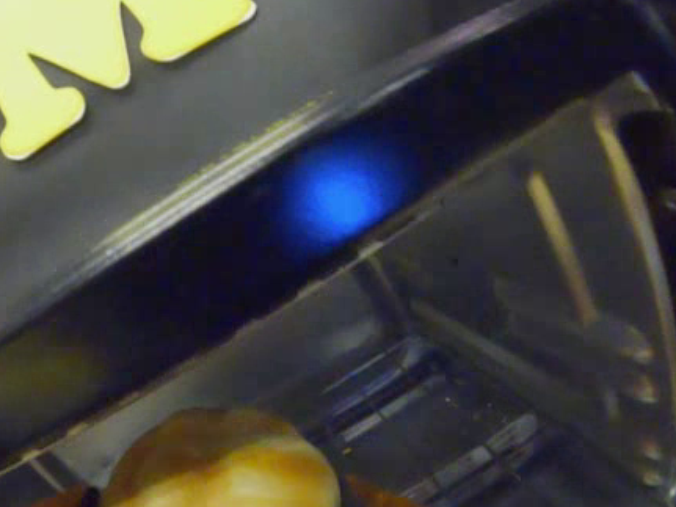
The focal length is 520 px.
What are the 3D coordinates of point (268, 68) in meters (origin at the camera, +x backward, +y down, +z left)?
(-0.543, -0.241, 0.068)

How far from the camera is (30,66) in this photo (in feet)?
1.589

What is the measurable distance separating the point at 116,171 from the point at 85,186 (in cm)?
4.0

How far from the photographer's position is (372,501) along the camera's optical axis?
12.4cm

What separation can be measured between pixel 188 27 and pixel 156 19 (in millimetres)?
42

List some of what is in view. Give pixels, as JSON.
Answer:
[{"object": "open electric oven", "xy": [537, 253]}]

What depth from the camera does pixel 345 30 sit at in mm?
556

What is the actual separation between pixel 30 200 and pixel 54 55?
0.204 meters

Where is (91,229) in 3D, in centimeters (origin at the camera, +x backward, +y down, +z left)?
(-51.2, -3.3, 26.9)

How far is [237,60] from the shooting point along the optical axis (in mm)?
536

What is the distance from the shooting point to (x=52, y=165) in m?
0.499

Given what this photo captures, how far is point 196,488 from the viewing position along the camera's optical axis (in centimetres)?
10.7

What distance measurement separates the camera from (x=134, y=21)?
0.510 meters

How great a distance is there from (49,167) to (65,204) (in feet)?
0.181

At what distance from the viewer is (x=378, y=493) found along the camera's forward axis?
0.425 feet
